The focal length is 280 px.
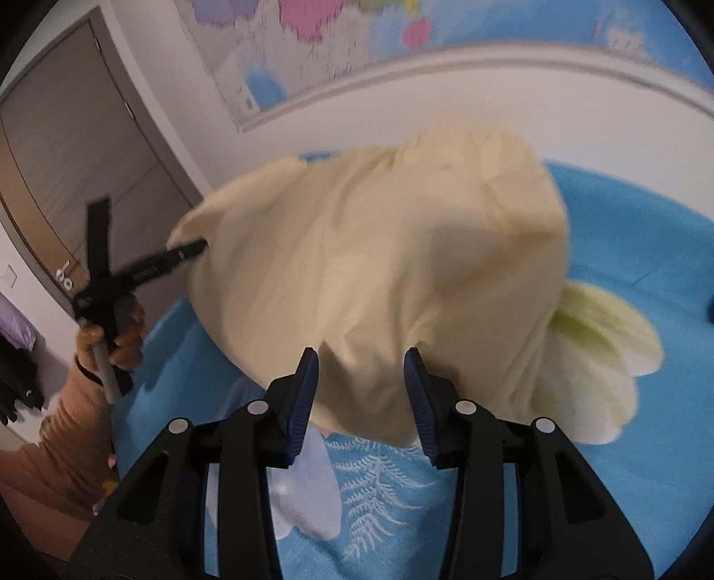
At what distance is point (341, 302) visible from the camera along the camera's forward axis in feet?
0.43

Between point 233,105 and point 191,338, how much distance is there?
1.611ft

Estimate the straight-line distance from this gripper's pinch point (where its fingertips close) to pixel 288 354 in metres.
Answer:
0.04

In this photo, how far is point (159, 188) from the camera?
3.277 feet

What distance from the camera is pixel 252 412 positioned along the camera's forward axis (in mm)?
71

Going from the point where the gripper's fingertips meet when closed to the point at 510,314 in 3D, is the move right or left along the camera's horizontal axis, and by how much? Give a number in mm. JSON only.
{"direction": "right", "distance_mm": 64}

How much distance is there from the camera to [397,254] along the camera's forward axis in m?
0.13

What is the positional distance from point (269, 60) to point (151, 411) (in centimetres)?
50.5

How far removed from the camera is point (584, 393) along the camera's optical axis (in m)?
0.11

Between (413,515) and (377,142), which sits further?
(377,142)

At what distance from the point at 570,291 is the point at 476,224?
86 millimetres

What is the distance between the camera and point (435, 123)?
0.24 metres

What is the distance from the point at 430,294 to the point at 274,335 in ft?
0.30

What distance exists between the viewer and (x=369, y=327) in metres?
0.12

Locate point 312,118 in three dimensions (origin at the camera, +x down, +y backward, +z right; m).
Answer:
(-0.258, -0.360, -0.071)

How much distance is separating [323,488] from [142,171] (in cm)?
141.2

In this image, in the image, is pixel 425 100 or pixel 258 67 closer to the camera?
pixel 425 100

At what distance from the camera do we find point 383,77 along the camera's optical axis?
0.23 metres

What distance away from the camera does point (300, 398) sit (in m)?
0.08

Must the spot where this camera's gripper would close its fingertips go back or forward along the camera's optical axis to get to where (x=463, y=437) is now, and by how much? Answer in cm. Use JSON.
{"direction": "back", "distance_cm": 6.4}

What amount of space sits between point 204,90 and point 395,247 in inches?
27.89

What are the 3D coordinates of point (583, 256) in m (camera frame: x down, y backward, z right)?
(-0.024, -0.159, 0.171)

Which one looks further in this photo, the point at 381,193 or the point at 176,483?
the point at 381,193

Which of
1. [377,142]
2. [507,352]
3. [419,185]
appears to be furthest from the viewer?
[377,142]

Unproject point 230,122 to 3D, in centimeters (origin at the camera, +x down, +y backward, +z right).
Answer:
(-40.2, -52.9, -31.1)

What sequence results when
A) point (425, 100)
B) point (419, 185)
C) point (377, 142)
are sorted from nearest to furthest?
point (419, 185)
point (425, 100)
point (377, 142)

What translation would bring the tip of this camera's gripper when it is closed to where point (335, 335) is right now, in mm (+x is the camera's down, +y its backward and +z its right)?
(-15, 1, -12)
